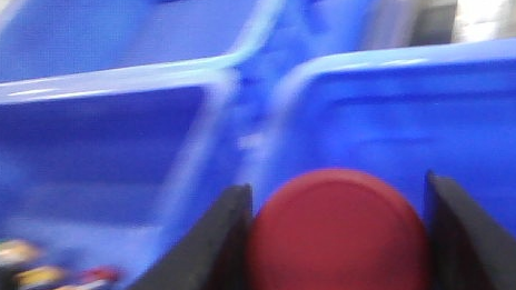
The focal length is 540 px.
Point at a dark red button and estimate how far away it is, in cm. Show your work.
Pixel: (339, 251)
Endpoints: (247, 260), (429, 260)
Apparent size = 429 - 247 = 182 px
Actual size ≈ 3.3 cm
Depth = focal length × actual size / apparent size = 540 × 3.3 / 182 = 9.8 cm
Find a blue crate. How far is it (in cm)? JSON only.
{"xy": [98, 169], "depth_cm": 59.2}
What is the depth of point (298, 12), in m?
0.46
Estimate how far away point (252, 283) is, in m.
0.10
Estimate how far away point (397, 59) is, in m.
0.33
